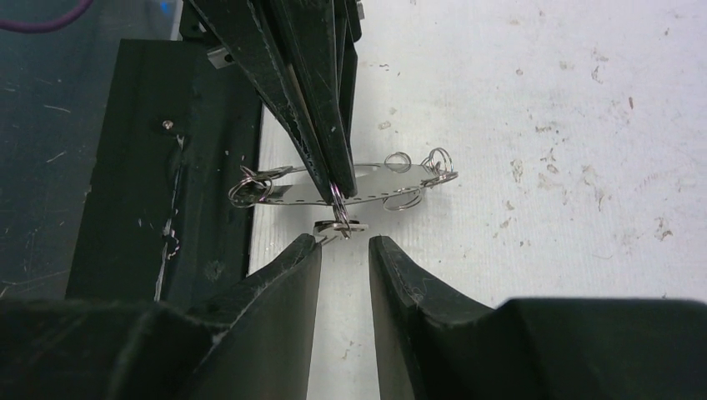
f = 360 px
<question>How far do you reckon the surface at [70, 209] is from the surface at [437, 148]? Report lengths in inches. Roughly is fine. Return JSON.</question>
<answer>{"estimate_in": 12}</answer>
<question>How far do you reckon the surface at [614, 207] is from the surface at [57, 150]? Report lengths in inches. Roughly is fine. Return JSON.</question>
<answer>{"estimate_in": 19}</answer>
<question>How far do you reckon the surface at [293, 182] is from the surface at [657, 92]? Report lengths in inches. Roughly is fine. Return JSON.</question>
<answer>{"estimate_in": 15}</answer>
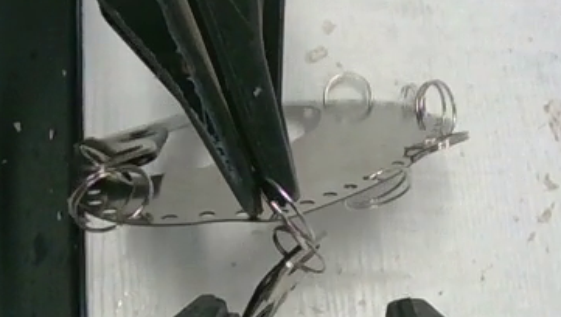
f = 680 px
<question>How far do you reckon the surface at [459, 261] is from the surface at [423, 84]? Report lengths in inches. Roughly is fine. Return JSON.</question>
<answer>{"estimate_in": 3}</answer>
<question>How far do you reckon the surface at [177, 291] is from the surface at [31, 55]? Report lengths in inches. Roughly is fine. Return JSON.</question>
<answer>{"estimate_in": 5}</answer>
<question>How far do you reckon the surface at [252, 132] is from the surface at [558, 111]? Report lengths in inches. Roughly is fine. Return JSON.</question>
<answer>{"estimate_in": 9}</answer>
